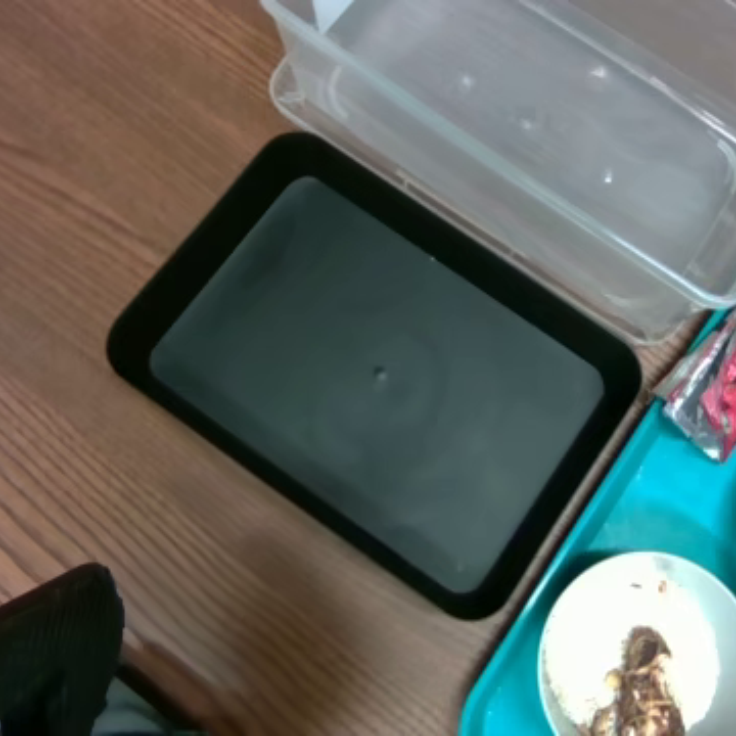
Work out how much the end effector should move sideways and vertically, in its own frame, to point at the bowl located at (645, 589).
right by 11.9 cm, down by 21.1 cm
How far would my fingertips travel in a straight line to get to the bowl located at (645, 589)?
32.6 cm
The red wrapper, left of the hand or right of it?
right
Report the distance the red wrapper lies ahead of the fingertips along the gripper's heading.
28.5 cm
